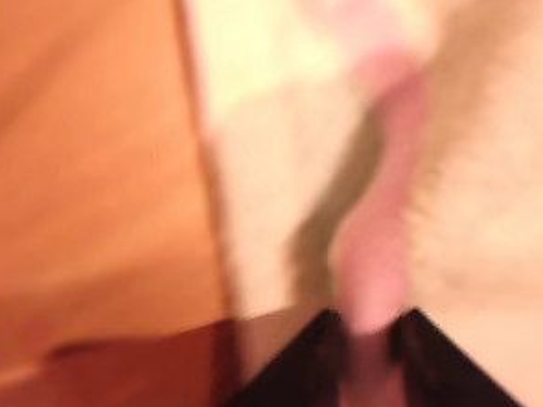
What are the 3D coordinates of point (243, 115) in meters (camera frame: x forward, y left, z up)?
(0.137, 0.005, 0.015)

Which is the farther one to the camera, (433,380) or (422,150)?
(422,150)

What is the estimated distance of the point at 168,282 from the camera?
13.6 centimetres

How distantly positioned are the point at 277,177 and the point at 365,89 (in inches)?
0.87

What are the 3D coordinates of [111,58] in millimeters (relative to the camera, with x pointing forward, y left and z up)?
(131, 25, 23)

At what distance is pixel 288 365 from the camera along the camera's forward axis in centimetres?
11.1

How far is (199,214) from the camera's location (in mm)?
136

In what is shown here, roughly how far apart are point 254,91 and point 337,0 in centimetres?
2.2

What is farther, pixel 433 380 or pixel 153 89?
pixel 153 89

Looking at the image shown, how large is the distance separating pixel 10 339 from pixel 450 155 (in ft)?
0.252

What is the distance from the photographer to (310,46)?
0.457ft

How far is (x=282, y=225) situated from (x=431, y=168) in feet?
0.092

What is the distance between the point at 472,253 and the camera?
0.477 feet

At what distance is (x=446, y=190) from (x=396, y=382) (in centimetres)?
3.4

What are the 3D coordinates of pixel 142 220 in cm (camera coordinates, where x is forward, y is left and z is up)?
(13.4, 2.0, -0.3)

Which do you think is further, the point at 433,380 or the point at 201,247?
the point at 201,247

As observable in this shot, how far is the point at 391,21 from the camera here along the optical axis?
14.3cm

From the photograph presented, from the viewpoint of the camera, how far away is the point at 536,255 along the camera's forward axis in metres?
0.149

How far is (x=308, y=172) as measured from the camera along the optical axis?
14.0 cm

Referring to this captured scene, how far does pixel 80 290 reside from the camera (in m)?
0.133
